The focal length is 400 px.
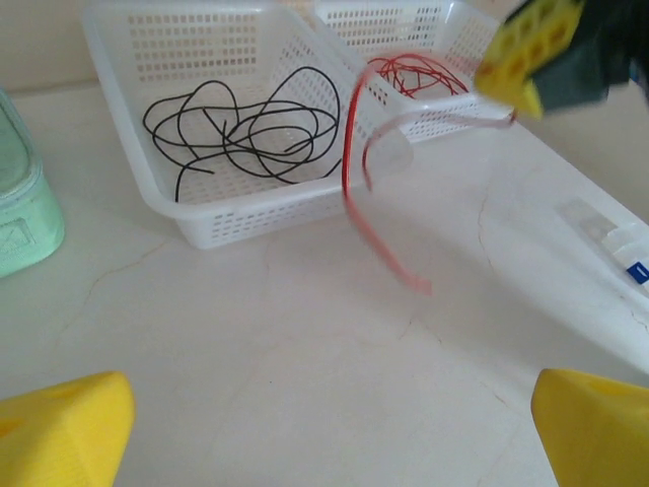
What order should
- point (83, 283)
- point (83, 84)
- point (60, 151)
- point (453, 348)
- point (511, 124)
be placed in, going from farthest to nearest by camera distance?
point (511, 124) → point (83, 84) → point (60, 151) → point (453, 348) → point (83, 283)

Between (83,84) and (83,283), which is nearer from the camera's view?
(83,283)

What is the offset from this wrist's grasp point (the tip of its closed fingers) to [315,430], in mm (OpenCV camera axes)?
(-9, 119, 232)

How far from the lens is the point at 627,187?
0.658 meters

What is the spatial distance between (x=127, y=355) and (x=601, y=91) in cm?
37.7

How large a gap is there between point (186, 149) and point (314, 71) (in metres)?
0.190

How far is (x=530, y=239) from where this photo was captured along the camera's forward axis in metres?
0.521

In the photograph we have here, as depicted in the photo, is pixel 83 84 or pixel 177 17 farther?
pixel 83 84

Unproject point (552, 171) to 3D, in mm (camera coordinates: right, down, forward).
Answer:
(361, -113, 630)

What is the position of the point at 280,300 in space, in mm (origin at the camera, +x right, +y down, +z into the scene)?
(-44, 56, 389)

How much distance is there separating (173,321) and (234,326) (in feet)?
0.176

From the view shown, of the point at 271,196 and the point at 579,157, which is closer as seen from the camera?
the point at 271,196

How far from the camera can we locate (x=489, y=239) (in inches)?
19.83

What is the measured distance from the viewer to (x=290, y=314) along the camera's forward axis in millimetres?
383

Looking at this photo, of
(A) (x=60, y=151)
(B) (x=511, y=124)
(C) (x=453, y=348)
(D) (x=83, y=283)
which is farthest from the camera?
(B) (x=511, y=124)

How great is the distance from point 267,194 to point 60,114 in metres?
0.331

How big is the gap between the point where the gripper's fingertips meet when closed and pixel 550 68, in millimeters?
200

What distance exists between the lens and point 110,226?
0.398m

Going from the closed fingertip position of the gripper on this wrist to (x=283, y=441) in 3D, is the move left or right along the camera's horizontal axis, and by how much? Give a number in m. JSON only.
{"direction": "left", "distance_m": 0.035}

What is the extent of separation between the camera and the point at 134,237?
39.7cm

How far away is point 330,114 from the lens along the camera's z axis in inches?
19.38

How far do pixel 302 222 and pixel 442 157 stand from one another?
0.267 metres

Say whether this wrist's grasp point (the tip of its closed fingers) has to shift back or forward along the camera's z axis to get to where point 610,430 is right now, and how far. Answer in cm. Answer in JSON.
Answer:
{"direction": "back", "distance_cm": 2.4}

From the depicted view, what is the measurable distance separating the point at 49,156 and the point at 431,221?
0.448 m

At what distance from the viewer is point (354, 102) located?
458 mm

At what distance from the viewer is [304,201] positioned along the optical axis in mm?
376

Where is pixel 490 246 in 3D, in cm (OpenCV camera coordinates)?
(20.7, 0.4, 49.8)
